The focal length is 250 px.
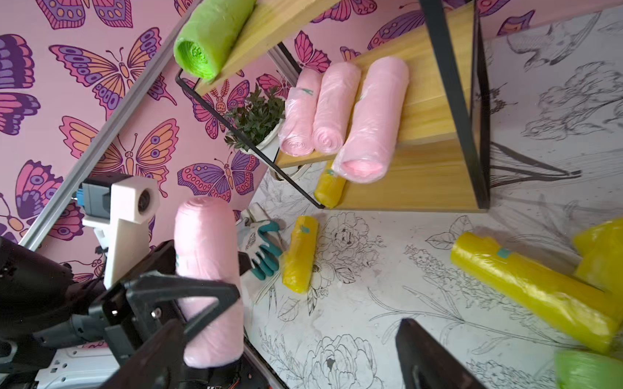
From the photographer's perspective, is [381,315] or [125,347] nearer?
[125,347]

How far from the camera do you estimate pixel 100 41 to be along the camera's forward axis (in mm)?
513

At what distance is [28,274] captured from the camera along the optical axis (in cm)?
17.7

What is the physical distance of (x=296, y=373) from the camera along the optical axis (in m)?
0.422

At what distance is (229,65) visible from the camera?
26.7 cm

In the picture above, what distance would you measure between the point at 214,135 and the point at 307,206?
364 millimetres

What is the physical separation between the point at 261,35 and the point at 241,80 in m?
0.579

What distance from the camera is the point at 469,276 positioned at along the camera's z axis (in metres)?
0.356

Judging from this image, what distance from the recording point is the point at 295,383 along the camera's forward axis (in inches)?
16.34

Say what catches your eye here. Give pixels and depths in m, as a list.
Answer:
- yellow roll [330,186]: 0.507 m

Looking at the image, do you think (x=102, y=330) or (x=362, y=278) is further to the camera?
(x=362, y=278)

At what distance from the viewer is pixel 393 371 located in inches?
13.83

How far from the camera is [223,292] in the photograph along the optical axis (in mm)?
194

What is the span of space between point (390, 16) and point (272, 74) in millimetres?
403

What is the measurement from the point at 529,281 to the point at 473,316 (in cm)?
8.1

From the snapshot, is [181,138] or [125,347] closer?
[125,347]

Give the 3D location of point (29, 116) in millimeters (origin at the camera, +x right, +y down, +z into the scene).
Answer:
(-574, -147, 449)

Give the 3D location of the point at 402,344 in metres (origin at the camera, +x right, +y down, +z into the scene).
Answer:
(0.034, 0.053, 0.097)
